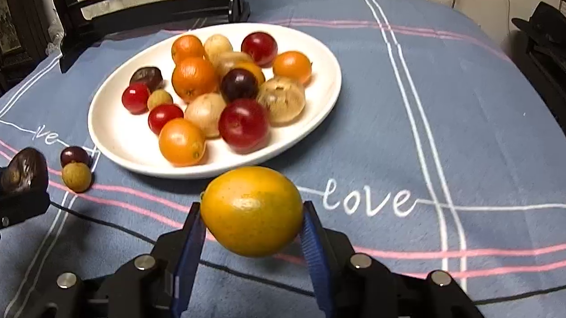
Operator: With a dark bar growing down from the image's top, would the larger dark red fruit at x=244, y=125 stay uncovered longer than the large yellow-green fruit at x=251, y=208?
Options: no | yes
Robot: no
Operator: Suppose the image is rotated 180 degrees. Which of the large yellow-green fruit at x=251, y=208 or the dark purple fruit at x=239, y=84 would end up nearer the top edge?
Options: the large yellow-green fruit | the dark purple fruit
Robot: the large yellow-green fruit
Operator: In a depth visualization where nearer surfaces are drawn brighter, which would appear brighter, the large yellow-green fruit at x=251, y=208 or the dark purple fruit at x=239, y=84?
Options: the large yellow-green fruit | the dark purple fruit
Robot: the large yellow-green fruit
